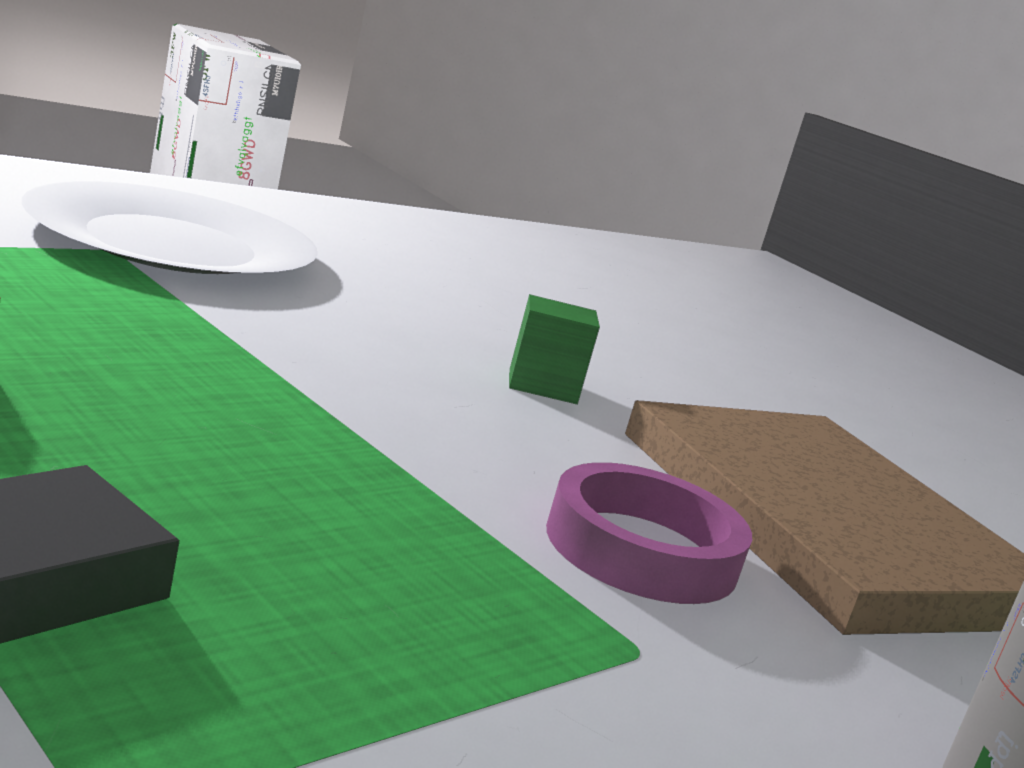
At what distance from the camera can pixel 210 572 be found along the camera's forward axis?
48.0 centimetres

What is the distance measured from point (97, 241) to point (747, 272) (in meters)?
0.74

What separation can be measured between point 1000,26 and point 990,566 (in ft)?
8.57

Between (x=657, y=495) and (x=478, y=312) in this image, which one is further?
(x=478, y=312)

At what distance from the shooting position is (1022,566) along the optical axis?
0.64m

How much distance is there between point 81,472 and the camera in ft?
1.56

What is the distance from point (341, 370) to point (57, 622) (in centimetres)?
32.8

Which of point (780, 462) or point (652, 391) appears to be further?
point (652, 391)

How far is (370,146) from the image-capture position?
5.31 m

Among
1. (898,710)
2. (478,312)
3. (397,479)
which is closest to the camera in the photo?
(898,710)

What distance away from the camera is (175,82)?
177.5cm

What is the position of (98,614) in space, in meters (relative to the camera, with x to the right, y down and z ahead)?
(-0.147, 0.082, 0.432)

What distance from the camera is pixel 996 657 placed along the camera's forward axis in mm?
442

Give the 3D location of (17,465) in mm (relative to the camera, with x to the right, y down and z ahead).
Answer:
(-212, 35, 522)

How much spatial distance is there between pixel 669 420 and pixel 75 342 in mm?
339

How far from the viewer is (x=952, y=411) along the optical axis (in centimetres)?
99.3

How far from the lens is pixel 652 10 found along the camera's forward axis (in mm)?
3863

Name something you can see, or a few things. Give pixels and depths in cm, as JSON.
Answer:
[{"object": "box", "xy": [839, 519], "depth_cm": 63.8}]
